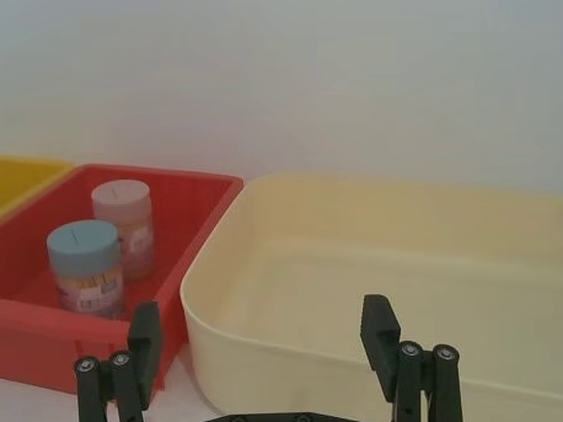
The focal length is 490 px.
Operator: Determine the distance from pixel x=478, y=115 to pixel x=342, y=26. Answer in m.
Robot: 0.141 m
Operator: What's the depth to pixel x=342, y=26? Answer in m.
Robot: 0.429 m
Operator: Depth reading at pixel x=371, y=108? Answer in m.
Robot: 0.460 m
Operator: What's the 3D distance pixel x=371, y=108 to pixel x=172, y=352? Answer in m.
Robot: 0.283 m
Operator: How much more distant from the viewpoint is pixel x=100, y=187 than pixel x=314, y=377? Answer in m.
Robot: 0.142 m
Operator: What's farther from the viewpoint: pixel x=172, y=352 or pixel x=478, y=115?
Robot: pixel x=478, y=115
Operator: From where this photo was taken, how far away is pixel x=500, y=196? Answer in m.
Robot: 0.407 m
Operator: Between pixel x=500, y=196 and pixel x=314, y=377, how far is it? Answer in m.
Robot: 0.244 m
